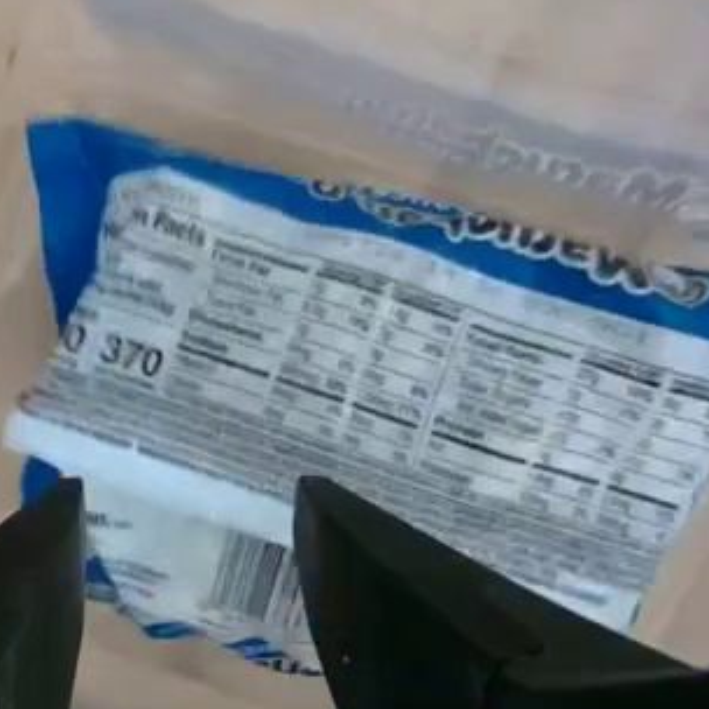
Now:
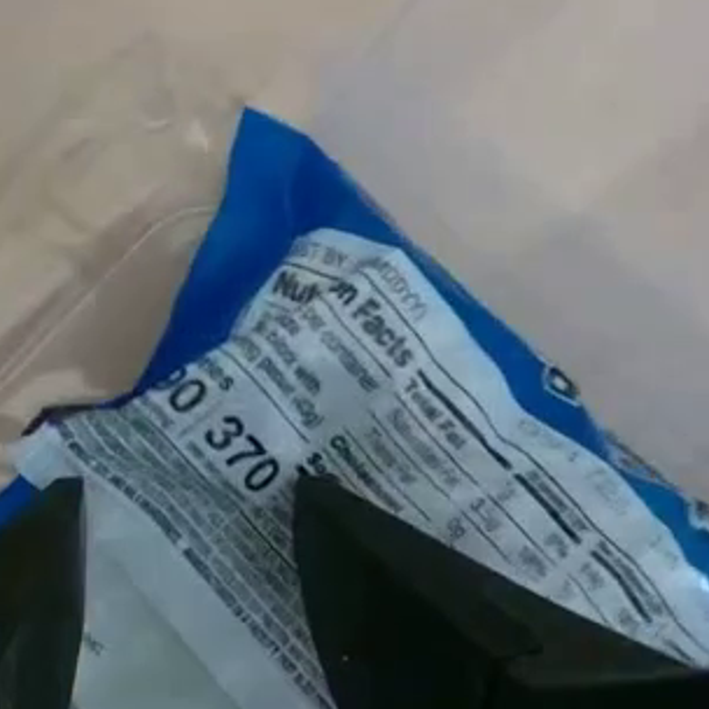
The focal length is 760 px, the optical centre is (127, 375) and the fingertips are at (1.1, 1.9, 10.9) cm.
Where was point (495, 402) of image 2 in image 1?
[279, 231]
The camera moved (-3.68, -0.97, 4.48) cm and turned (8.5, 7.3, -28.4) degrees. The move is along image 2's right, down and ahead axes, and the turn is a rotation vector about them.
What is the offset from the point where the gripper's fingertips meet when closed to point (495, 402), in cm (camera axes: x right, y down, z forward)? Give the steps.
In image 1: (279, 231)
Lens distortion: small
Corrected for the turn = (279, 231) rotated by (-8.5, -7.3, 28.4) degrees = (204, 406)
Parallax in x = 204 - 495 = -291 px
Pixels from centre = 204 - 127 = 77 px
Depth = (focal length * move right - pixels from centre * move ahead) / parallax = (760 * (-3.68) - 77 * 4.48) / (-291) = (-2796.8 - 344.96) / (-291) = -3141.76 / (-291) = 10.8 cm
Right of the camera = (x - centre x) * depth / focal length = (495 - 127) * 10.8 / 760 = 5.2 cm
Down from the camera = (y - centre y) * depth / focal length = (402 - 375) * 10.8 / 760 = 0.4 cm
From the fingertips = (right, down, depth) - fingertips = (5.2, 0.4, 10.8) - (1.1, 1.9, 10.9) = (4.1, -1.5, -0.1) cm
Between the fingers? maybe
